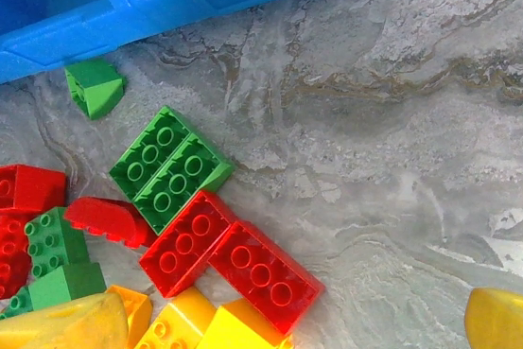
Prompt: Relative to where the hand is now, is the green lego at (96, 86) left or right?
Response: left

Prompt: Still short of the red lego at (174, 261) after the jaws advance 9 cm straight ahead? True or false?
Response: true

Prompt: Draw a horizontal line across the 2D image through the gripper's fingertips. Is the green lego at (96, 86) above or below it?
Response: above

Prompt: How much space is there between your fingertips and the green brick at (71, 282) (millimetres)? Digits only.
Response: 215

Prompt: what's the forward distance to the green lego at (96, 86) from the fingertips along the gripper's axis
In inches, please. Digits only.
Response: 8.0

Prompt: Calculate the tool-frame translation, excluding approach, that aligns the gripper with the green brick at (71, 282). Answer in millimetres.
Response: 148 left; 100 down

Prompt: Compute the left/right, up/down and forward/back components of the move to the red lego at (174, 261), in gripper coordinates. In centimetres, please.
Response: 7.5 left; 8.0 down; 11.7 forward

